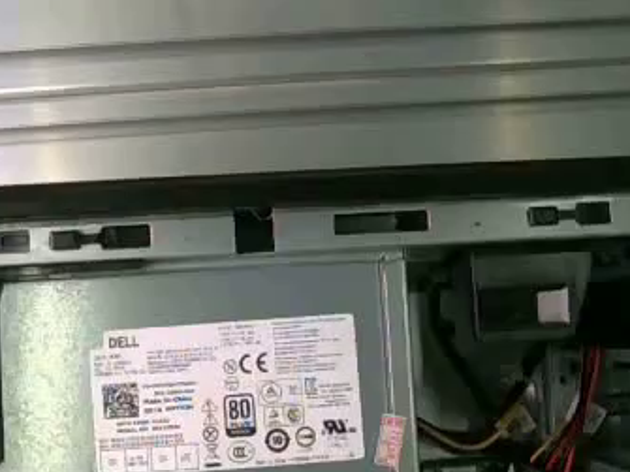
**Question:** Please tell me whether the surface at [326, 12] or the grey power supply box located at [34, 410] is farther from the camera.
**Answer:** It would be the surface at [326, 12].

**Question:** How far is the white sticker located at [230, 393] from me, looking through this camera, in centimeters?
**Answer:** Its depth is about 21.1cm.

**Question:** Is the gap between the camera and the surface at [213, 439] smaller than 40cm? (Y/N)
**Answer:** Y

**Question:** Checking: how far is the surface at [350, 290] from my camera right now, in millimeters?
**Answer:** I'd say 219mm.

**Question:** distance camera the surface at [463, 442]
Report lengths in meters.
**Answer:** I'd say 0.326m.

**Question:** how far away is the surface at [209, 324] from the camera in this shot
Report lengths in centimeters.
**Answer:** About 21.3cm from the camera.

